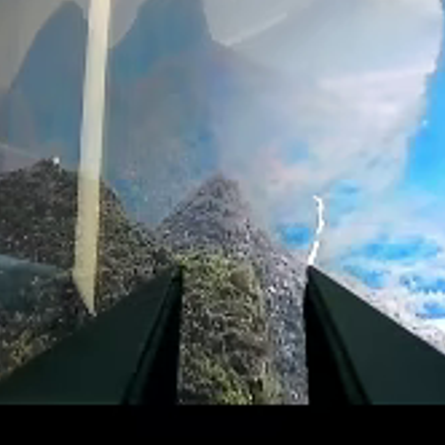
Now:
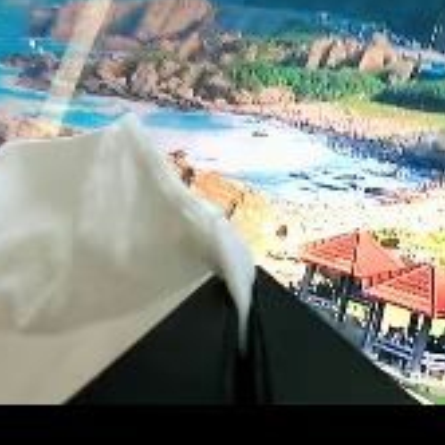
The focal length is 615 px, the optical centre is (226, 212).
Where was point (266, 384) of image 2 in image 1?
on the gripper
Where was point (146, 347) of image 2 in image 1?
on the gripper
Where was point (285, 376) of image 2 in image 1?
on the gripper
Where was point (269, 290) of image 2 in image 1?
on the gripper
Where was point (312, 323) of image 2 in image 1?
on the gripper
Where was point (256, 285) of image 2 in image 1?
on the gripper
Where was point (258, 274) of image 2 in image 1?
on the gripper
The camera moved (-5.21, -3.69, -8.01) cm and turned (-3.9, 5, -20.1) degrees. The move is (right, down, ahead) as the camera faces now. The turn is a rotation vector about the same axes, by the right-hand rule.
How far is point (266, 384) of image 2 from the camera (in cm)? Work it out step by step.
In image 1: it moves with the camera, so can't triangulate
Estimated depth ≈ 10.8 cm
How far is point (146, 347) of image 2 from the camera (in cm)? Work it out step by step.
In image 1: it moves with the camera, so can't triangulate
Estimated depth ≈ 11.6 cm
